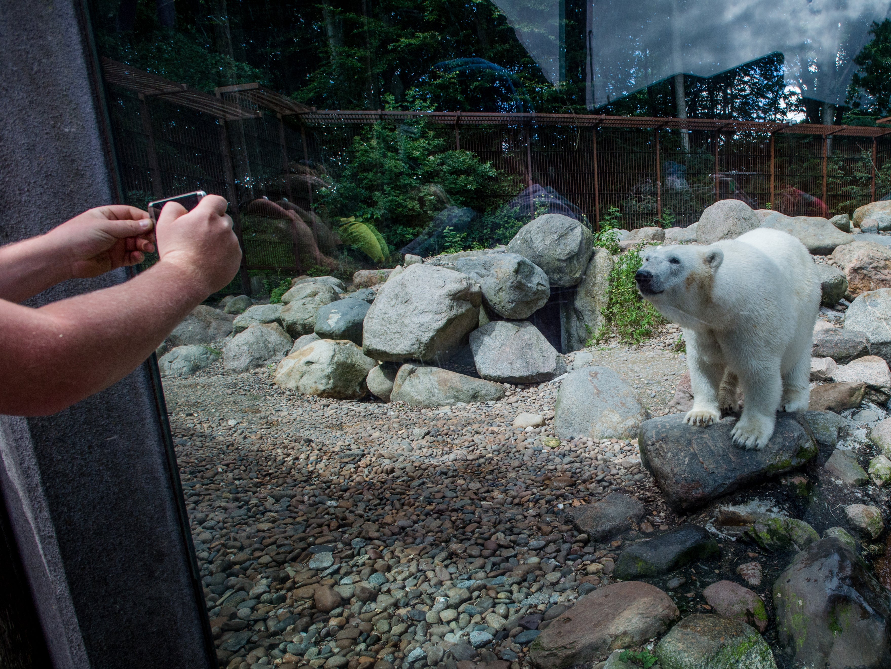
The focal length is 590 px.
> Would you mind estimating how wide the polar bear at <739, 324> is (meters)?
0.832 m.
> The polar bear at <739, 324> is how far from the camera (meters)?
3.461 m.
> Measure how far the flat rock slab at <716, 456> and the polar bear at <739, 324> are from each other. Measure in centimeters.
78.8 cm.
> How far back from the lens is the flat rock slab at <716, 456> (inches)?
131.5 in.
